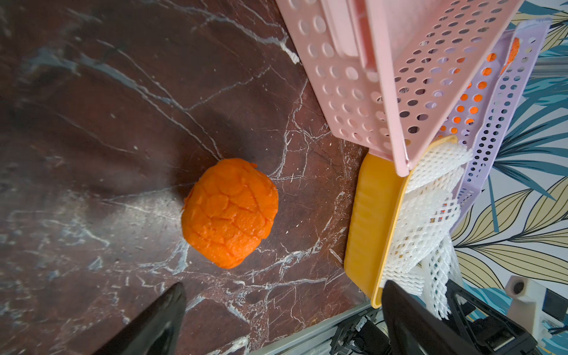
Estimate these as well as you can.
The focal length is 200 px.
(1) Tell me the horizontal and vertical moves to align the end effector with the pink basket at x=417, y=45.
Solution: Approximately 154 millimeters right and 112 millimeters up.
(2) How far ahead of the fingertips, in the direction they point, is the orange at x=231, y=201?
Solution: Roughly 29 millimeters.
(3) How far off are the gripper fingertips from the yellow tray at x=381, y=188?
Solution: roughly 182 millimeters
(4) Looking through the wrist camera, do I go up or down to face the orange at x=231, y=201 head-on?
Solution: Nudge it up.
